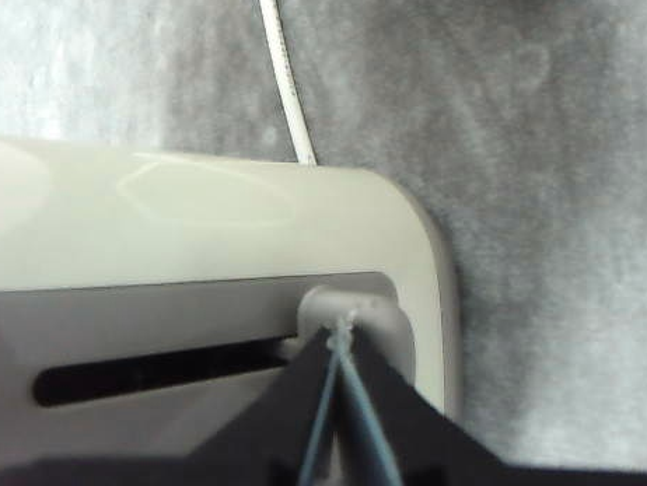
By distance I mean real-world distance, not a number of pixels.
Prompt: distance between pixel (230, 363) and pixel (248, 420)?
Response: Estimated: 2.2 in.

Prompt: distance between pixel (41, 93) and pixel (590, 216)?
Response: Estimated: 20.0 in.

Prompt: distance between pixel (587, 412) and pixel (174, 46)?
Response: Estimated: 12.0 in.

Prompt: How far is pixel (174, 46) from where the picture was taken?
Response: Estimated at 14.8 in.

